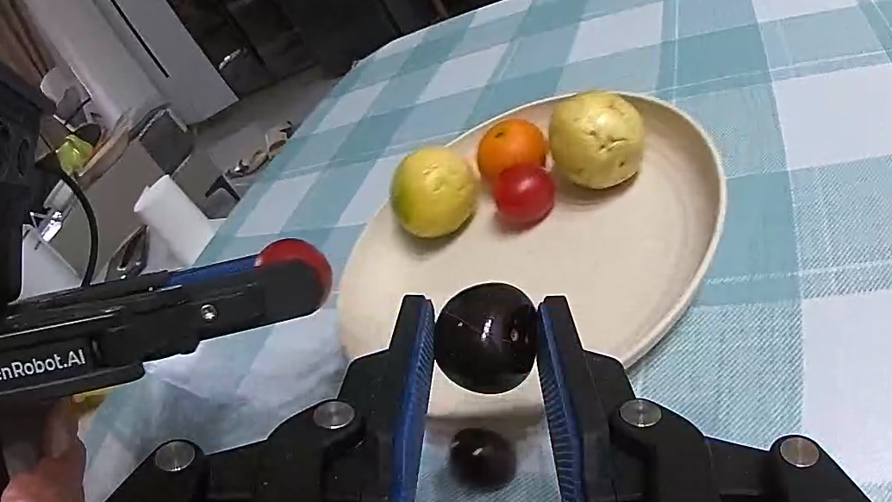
Q1. Can the hand, opened 0.6 inches, get around the tomato at pixel x=522, y=190? Answer yes or no.
A1. no

Q2. How far does the tomato at pixel x=522, y=190 lie from the point of view of this shot, in inches? No need to be exact.
A2. 10 inches

Q3. Which is nearer in depth, the dark plum at pixel x=483, y=334 or the cream plate at pixel x=627, y=252?
A3. the dark plum

